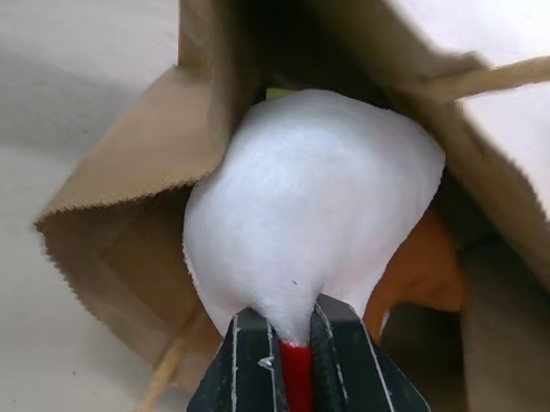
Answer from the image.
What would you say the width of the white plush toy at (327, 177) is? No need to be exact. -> Around 46 millimetres across.
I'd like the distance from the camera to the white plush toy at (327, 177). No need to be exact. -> Its depth is about 92 millimetres.
